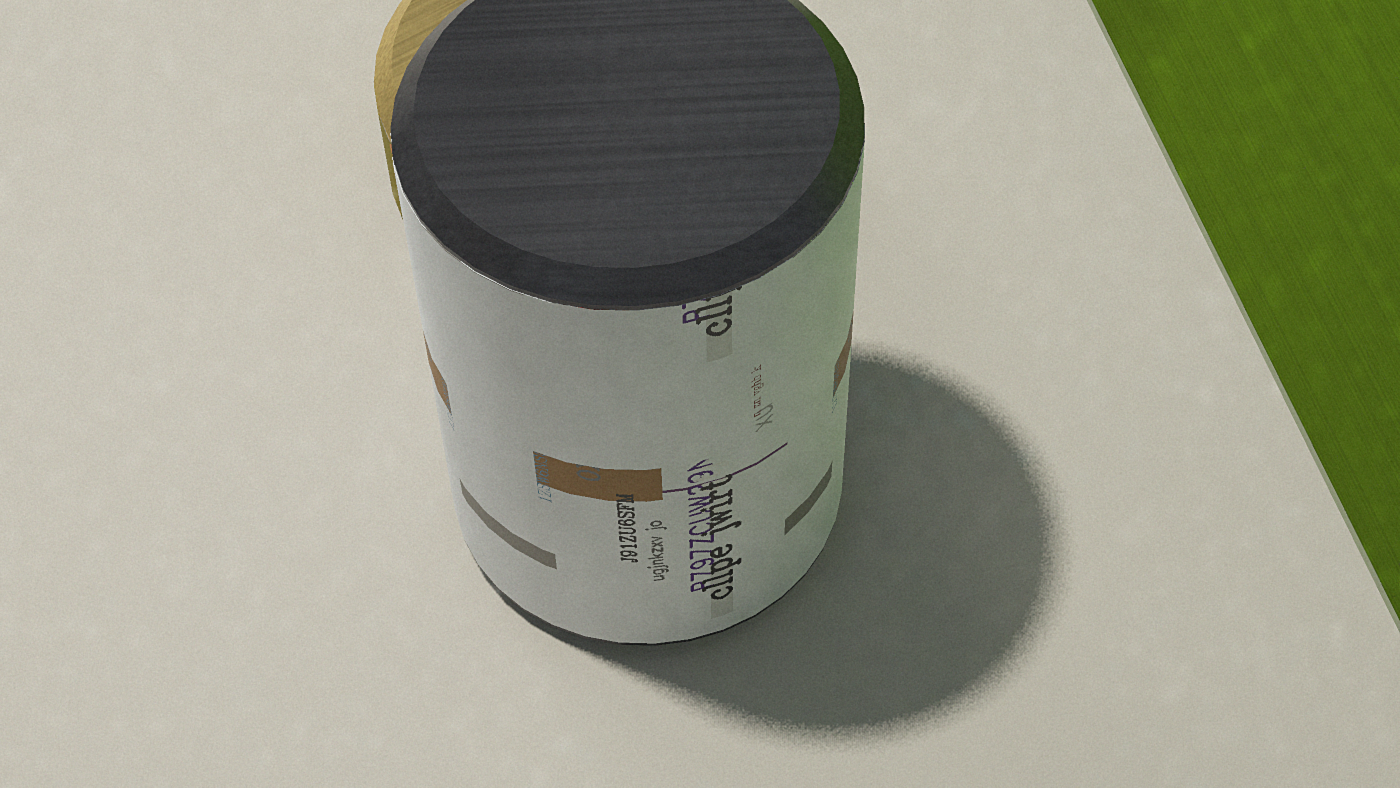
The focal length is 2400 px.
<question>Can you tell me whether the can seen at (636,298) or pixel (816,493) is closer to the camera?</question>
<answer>can seen at (636,298)</answer>
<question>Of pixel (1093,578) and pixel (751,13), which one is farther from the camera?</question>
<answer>pixel (1093,578)</answer>
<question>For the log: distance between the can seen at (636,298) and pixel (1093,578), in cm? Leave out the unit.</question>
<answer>13.5</answer>
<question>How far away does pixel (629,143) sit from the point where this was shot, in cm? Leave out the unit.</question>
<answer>36.6</answer>
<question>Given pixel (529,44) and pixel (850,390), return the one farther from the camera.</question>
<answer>pixel (850,390)</answer>
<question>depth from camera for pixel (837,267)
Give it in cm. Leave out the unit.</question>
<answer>37.8</answer>
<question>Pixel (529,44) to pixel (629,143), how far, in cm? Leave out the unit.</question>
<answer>2.6</answer>
